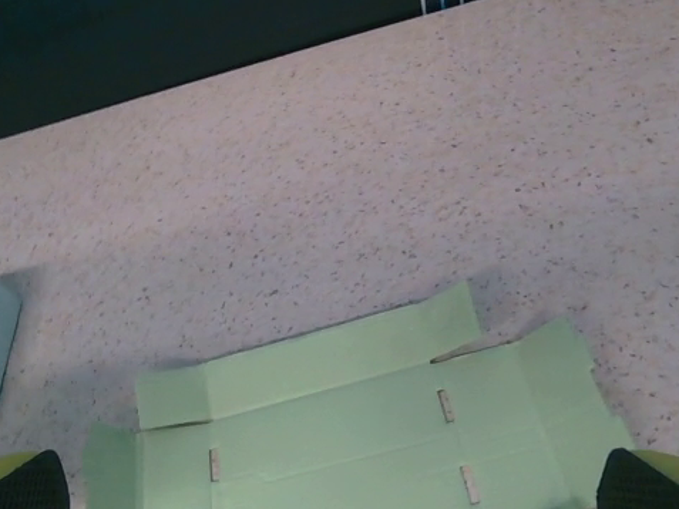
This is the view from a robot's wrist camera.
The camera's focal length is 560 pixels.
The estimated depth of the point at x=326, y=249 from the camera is 412 mm.
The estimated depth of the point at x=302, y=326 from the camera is 378 mm.
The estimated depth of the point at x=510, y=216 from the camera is 391 mm.
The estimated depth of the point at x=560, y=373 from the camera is 317 mm.
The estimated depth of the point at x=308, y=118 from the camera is 502 mm.
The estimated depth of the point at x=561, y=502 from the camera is 281 mm.
